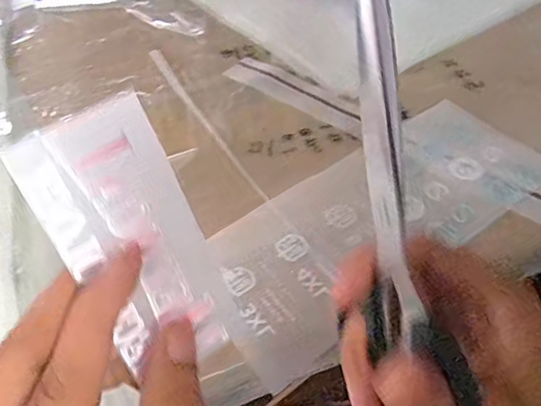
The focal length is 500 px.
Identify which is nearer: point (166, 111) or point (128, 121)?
point (128, 121)

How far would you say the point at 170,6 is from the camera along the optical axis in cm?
59.1

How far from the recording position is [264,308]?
0.329 metres

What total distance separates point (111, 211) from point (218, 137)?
0.294m

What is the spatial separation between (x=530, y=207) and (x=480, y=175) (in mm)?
42

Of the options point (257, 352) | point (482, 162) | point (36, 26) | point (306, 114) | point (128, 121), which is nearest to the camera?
point (128, 121)

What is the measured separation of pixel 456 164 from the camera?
409mm

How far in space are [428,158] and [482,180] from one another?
0.044 m

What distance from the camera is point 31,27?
0.569m

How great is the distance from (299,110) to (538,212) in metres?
0.208

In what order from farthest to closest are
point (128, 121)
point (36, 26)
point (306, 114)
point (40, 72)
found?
point (36, 26), point (40, 72), point (306, 114), point (128, 121)

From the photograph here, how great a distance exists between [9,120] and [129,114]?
1.212ft

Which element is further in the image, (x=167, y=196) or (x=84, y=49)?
(x=84, y=49)

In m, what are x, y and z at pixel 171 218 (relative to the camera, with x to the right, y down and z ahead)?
(-0.032, 0.005, 0.163)

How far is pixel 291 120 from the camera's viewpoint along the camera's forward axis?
45.5cm

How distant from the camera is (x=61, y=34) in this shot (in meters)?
0.555

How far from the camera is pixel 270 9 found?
1.924 feet

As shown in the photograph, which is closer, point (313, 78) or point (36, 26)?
point (313, 78)

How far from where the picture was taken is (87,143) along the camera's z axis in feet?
0.477

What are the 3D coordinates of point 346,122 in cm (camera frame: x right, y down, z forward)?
(6.6, -7.1, 44.6)

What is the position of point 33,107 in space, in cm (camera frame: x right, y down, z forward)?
(-22.8, -9.2, 47.0)

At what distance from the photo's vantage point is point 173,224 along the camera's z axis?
164 mm
